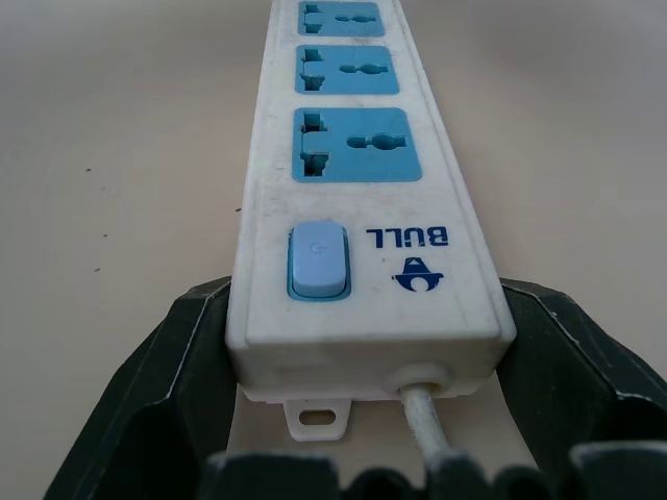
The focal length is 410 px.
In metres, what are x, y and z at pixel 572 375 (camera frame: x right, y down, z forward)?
(0.038, 0.020, 0.064)

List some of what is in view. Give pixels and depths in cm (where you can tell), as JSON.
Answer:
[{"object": "thin white cord", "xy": [427, 421]}, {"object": "pale blue switch", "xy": [318, 260], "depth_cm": 7.8}]

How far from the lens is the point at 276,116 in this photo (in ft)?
0.377

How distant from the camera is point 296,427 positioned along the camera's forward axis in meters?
0.095

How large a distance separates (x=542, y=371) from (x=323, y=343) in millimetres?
38

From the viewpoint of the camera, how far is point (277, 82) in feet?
0.411

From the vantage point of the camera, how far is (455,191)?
9.6 centimetres

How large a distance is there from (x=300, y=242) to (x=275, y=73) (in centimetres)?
7.3

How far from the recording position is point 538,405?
7.2 cm

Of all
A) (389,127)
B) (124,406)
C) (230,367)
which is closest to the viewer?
(124,406)

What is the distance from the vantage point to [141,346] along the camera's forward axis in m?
0.067

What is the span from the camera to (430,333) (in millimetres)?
73

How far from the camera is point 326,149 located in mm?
104

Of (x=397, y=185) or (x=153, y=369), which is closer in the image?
(x=153, y=369)

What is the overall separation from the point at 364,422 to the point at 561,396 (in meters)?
0.051

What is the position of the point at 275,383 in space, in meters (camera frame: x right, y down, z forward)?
(-0.010, 0.027, 0.082)

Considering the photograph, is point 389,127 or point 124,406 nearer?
point 124,406

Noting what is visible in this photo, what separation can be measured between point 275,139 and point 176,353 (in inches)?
2.52
